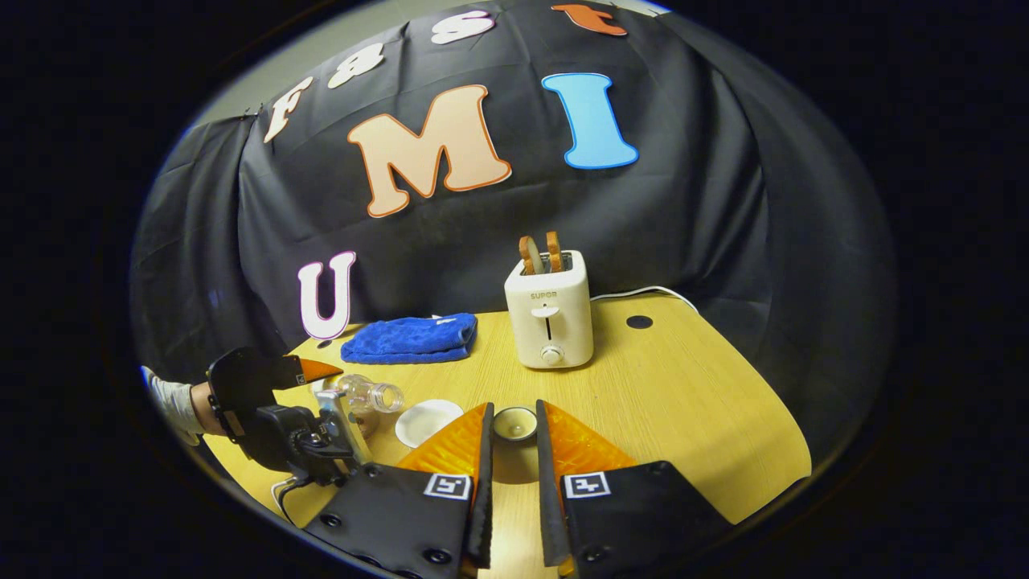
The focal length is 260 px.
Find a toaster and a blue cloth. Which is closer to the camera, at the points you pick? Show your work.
Toaster: pixel (548, 296), depth ≈ 34.5 cm
Blue cloth: pixel (408, 340), depth ≈ 53.5 cm
Comparison: 34.5 < 53.5
Closer to the camera: toaster
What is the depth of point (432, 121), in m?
0.457
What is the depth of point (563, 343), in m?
0.370
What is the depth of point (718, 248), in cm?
45.3
